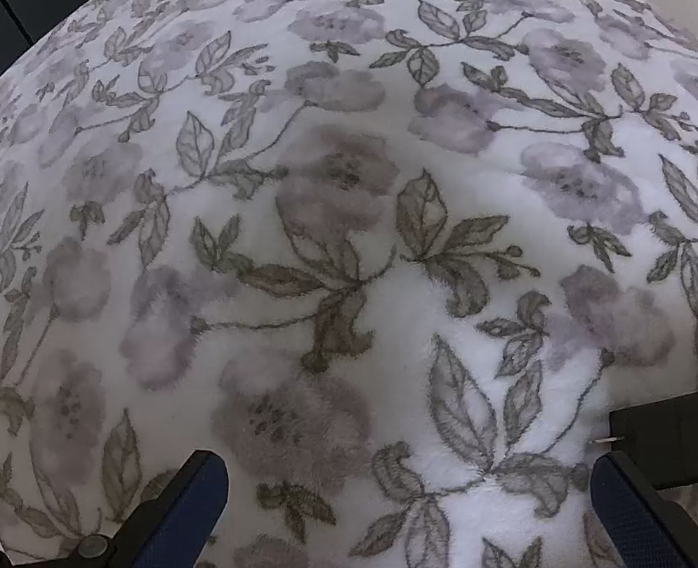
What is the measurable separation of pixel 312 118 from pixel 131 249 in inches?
5.05

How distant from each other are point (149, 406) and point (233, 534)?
7.3cm

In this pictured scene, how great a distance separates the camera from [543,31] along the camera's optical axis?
0.878 ft

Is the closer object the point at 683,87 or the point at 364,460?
the point at 364,460

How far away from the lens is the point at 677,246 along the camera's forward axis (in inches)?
7.51

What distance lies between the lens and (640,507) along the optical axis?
69mm

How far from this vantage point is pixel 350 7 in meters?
0.293

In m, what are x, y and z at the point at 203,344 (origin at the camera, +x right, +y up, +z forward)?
(-0.071, -0.027, 0.199)

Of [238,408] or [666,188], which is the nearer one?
[238,408]

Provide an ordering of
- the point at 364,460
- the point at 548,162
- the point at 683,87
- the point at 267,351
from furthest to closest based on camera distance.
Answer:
the point at 683,87
the point at 548,162
the point at 267,351
the point at 364,460

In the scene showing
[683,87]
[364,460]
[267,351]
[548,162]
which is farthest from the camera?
[683,87]

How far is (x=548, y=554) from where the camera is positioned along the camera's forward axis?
14.5cm

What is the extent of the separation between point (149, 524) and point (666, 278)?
0.247 m

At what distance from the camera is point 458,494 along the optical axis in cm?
16.1

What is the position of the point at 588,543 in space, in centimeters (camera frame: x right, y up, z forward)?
(10.4, -11.4, 14.4)

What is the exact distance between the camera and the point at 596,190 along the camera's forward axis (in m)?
0.209

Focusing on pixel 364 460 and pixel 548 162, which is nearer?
pixel 364 460

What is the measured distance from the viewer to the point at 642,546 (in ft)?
0.210

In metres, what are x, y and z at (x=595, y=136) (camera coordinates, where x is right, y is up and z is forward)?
(0.148, 0.096, 0.224)

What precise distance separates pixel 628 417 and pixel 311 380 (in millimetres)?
139

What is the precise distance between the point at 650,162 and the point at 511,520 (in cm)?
22.5

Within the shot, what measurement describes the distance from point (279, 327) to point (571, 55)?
0.903 feet

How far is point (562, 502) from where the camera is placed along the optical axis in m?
0.153
